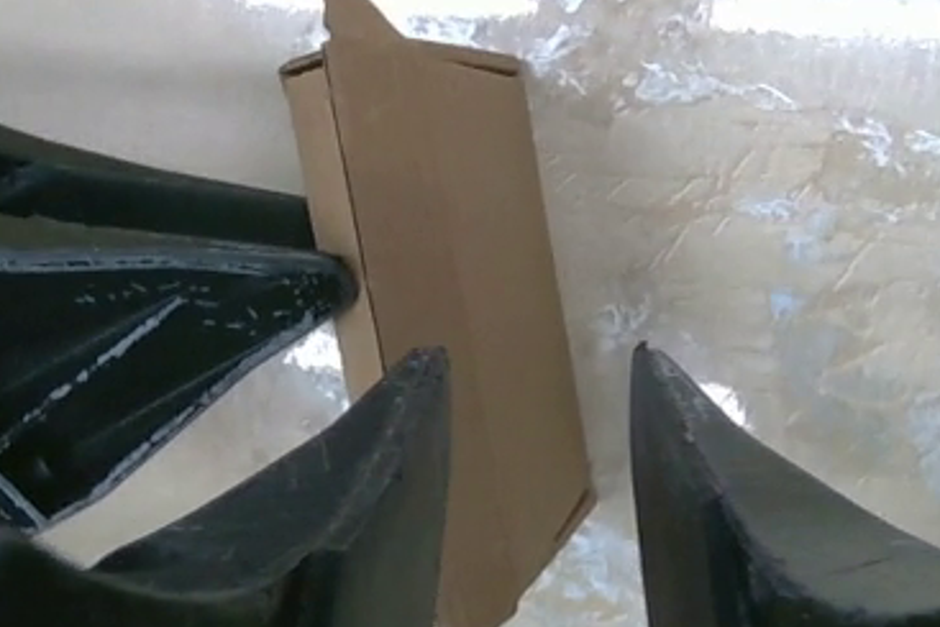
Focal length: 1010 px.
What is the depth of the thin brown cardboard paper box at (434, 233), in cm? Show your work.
True size: about 14.0 cm
Endpoints: (390, 25), (514, 608)
Size in the image = sqrt((514 - 390)^2 + (608 - 25)^2) = 596 px
Distance from the camera = focal length * true size / size in the image = 1010 * 14.0 / 596 = 23.7 cm
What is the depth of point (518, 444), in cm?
26.1
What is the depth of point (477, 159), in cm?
26.2
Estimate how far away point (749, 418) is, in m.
0.290
